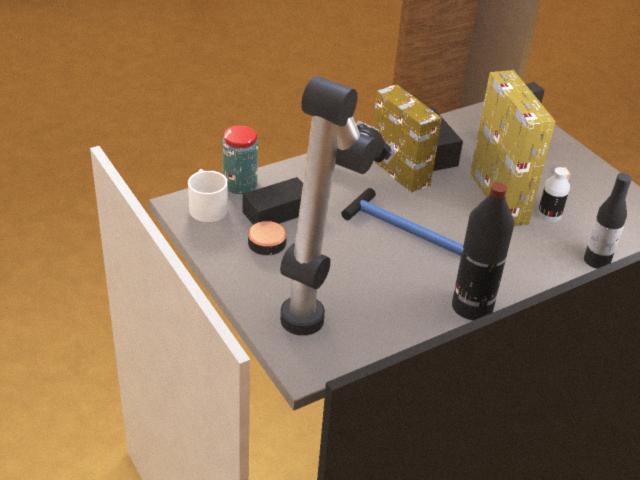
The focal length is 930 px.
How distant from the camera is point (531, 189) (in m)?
2.108

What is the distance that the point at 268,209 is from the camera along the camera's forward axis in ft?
6.832

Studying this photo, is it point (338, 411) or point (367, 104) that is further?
point (367, 104)

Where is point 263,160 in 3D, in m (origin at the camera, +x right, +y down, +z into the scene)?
(-0.233, -0.328, 3.847)

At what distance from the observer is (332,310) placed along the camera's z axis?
6.309 ft

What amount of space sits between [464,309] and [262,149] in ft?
6.985

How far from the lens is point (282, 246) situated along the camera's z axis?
2.044 meters

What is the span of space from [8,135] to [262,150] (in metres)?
1.058

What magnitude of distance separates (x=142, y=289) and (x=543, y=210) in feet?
3.081

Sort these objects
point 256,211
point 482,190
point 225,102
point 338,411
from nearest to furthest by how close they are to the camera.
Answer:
point 338,411
point 256,211
point 482,190
point 225,102

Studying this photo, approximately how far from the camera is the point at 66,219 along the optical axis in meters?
3.485

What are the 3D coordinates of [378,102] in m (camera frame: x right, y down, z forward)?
(0.140, -0.330, 2.236)

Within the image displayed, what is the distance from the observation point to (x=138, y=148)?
12.671 feet

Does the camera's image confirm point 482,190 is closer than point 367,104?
Yes

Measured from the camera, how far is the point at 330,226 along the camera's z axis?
6.997ft

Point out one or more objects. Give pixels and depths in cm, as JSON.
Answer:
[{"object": "jar", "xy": [240, 159], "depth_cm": 213.4}, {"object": "box", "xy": [274, 202], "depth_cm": 209.9}]

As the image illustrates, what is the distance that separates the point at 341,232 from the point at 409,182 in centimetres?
23.7

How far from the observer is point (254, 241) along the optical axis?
2.026 m
